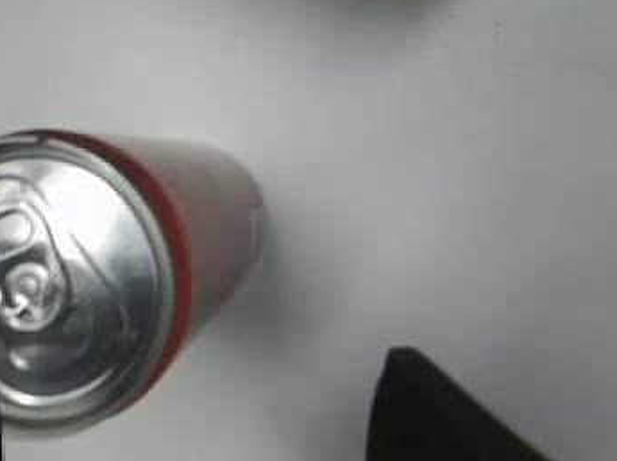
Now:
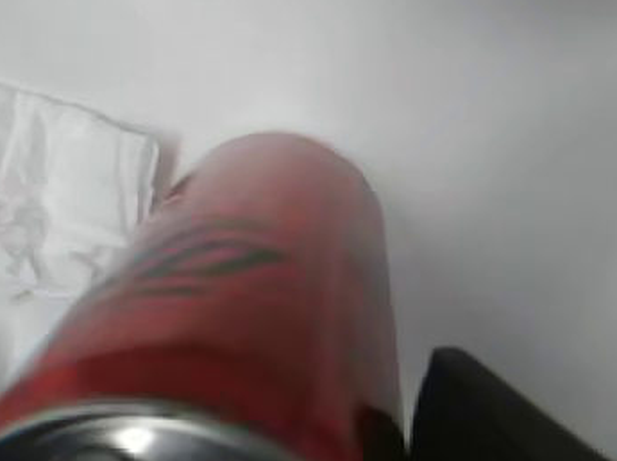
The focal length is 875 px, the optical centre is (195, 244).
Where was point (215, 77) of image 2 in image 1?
[116, 105]
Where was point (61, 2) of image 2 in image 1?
[5, 55]
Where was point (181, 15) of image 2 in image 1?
[91, 60]
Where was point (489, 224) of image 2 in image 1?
[320, 207]
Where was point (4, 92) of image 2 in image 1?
out of view
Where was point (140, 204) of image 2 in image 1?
hidden
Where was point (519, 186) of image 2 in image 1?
[339, 177]
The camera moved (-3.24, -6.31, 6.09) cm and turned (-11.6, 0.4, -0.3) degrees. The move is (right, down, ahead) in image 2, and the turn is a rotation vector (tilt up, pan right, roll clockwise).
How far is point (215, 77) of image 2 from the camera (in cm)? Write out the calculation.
In image 1: (116, 105)
Lens distortion: small
Corrected for the turn = (116, 105) rotated by (11.6, -0.4, 0.3) degrees = (107, -86)
Parallax in y = -86 − 77 = -163 px
Pixels from centre = -86 − 244 = -330 px
Depth = (focal length × move down − pixels from centre × move ahead) ÷ parallax = (875 × (-6.31) − (-330) × 6.09) ÷ (-163) = (-5521.25 − (-2009.7)) ÷ (-163) = -3511.55 ÷ (-163) = 21.5 cm
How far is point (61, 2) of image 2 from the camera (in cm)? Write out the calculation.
In image 1: (5, 55)
Lens distortion: small
Corrected for the turn = (5, 55) rotated by (11.6, -0.4, 0.3) degrees = (-13, -143)
Parallax in y = -143 − 2 = -145 px
Pixels from centre = -143 − 244 = -387 px
Depth = (focal length × move down − pixels from centre × move ahead) ÷ parallax = (875 × (-6.31) − (-387) × 6.09) ÷ (-145) = (-5521.25 − (-2356.83)) ÷ (-145) = -3164.42 ÷ (-145) = 21.8 cm
